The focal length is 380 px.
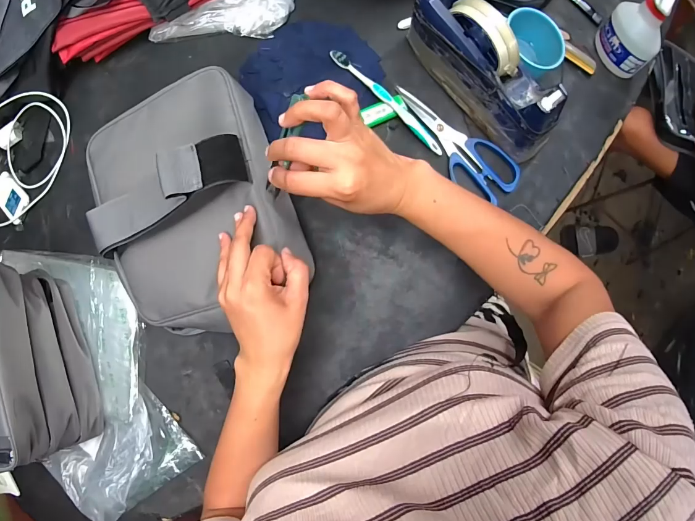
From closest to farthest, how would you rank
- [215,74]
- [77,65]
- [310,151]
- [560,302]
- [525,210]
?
[310,151]
[560,302]
[215,74]
[525,210]
[77,65]

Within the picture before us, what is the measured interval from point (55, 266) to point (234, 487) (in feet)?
1.398

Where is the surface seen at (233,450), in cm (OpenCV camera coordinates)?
(-10.1, 18.9, 33.0)

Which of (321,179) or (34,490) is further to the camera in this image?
(34,490)

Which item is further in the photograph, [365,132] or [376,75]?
[376,75]

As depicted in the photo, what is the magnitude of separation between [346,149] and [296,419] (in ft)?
1.100

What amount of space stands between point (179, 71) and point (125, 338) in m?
0.392

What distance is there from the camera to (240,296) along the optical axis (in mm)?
295

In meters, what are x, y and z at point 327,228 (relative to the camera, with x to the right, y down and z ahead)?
(-0.023, -0.037, 0.441)

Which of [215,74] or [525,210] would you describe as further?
[525,210]

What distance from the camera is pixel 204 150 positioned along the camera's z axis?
319 millimetres

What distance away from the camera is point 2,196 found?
468 millimetres

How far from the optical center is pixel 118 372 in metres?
0.446

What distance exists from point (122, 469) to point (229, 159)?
0.473 metres

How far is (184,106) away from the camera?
0.360 metres

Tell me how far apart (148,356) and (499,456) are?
0.447 meters

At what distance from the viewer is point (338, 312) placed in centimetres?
44.1

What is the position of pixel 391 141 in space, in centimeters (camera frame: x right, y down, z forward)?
(5.7, -13.7, 43.3)

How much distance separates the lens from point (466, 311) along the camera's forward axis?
16.76 inches

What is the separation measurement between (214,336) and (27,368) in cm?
24.6

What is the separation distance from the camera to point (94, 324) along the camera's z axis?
45.5cm

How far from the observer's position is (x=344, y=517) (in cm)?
20.5

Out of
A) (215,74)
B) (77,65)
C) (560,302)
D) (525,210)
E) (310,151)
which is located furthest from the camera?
(77,65)
